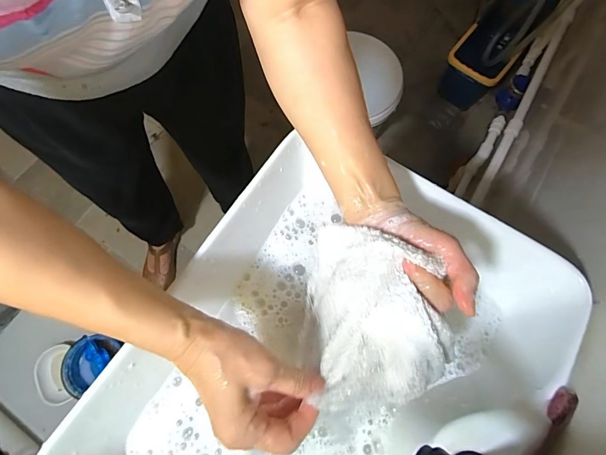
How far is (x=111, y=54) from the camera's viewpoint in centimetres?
29.0

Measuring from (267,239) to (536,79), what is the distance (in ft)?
3.109

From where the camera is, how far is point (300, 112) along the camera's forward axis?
334 millimetres

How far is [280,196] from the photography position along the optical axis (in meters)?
0.460

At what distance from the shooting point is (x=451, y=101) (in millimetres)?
1499

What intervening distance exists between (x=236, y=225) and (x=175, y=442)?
24.3 centimetres

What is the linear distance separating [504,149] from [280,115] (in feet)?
2.681

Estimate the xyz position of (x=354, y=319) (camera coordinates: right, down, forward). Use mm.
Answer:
(45, 79, 321)

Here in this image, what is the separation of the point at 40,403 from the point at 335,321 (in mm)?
1004

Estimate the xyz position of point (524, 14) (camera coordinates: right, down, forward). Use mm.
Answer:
(880, -850, 1412)

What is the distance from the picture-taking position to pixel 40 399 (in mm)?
942

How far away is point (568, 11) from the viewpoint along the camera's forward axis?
1040 mm

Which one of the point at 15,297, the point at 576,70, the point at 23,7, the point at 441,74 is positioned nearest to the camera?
the point at 23,7

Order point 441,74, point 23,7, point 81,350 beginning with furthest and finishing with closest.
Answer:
point 441,74
point 81,350
point 23,7

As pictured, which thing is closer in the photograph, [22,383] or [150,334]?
[150,334]

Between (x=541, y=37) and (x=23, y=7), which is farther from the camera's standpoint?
(x=541, y=37)

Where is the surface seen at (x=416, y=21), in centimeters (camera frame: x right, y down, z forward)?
(51.4, -94.0, 160.8)

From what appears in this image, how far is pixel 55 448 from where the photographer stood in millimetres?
328

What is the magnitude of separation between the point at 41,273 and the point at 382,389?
27.6cm

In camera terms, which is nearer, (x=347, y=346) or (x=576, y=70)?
(x=347, y=346)

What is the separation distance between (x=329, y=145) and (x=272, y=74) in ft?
0.285

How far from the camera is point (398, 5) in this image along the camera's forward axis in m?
1.628

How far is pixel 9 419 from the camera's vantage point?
2.962ft
